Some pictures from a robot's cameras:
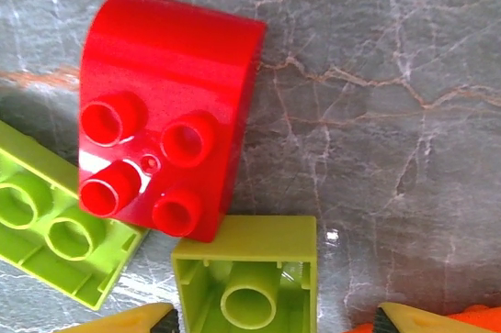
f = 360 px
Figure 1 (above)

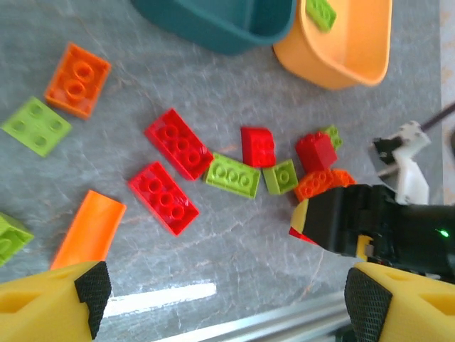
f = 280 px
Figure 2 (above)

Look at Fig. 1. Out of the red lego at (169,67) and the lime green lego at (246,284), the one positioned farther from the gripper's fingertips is the red lego.
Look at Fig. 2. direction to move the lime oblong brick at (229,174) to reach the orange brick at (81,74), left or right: left
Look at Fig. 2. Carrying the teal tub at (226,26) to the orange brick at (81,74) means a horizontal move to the left in the frame.
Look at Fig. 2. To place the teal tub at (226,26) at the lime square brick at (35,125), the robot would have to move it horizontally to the left in the image.
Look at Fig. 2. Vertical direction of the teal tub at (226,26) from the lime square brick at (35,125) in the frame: up
